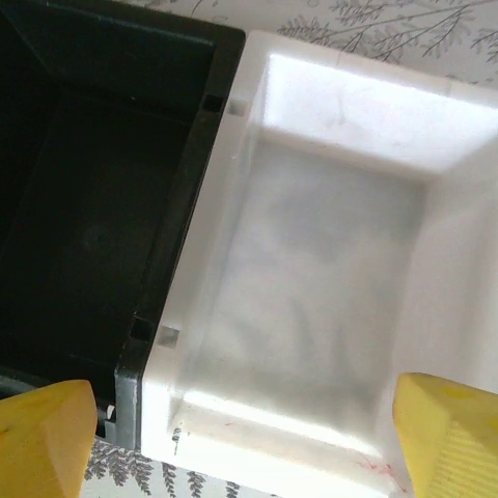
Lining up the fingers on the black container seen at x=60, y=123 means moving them 0.106 m left and 0.035 m up.
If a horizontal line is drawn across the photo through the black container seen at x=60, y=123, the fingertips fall below it.
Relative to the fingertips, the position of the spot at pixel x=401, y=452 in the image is lower.
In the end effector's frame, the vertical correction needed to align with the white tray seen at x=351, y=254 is 0.027 m down.
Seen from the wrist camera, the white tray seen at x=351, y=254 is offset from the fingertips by 0.061 m right.
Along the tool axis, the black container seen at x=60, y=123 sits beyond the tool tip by 0.175 m.
